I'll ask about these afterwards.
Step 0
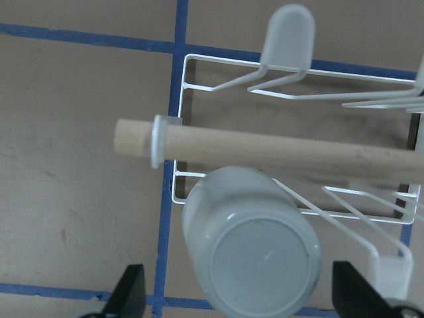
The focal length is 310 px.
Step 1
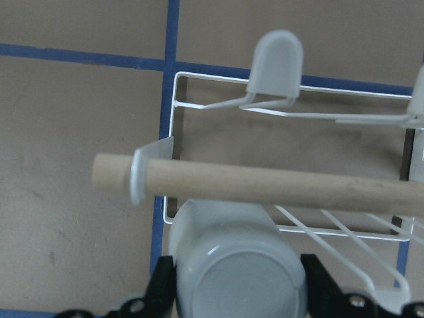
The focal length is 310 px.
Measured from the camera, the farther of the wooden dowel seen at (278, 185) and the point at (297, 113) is the point at (297, 113).
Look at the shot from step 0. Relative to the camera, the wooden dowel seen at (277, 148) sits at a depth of 113 millimetres.
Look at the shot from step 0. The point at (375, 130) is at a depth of 290 millimetres.
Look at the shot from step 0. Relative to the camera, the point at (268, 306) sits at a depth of 134 millimetres.
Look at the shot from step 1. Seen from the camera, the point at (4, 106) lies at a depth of 268 millimetres.
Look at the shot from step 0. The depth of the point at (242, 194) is 144 millimetres.
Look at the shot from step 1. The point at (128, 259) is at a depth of 285 millimetres.
